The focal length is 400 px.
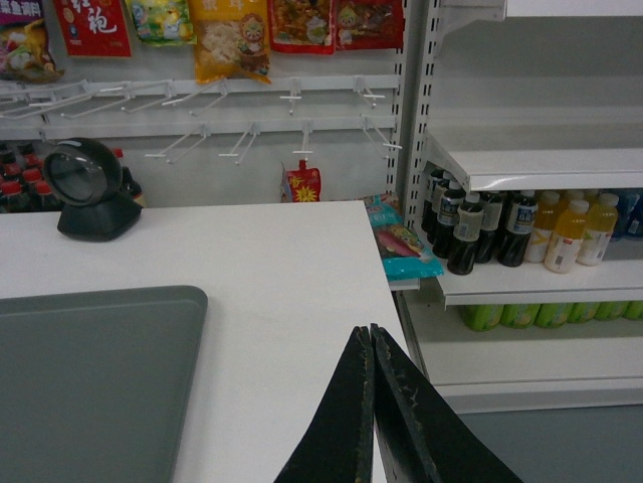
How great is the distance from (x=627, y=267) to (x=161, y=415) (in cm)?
112.5

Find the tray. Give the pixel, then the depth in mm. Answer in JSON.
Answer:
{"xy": [95, 376], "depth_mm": 364}

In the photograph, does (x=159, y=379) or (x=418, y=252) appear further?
(x=418, y=252)

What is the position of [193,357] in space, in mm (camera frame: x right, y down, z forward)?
(-128, 101, 375)

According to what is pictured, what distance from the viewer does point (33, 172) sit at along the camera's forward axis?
0.854 metres

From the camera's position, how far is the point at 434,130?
1.031 m

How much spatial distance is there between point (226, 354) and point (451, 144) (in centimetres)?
75.0

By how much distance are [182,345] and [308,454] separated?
1.204ft

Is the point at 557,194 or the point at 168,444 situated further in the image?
the point at 557,194

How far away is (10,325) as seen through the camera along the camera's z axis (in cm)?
42.4

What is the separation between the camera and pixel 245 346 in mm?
400

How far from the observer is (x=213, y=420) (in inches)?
13.01

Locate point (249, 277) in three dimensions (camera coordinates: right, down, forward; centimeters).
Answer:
(-9.9, 3.5, 49.7)

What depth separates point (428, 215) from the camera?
3.623 feet

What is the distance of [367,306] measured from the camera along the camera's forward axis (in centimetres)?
45.1

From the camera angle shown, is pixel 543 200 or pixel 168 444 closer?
pixel 168 444

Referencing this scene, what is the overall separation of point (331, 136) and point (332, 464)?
3.417ft

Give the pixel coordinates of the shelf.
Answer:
(543,160)

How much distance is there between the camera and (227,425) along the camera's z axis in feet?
1.072
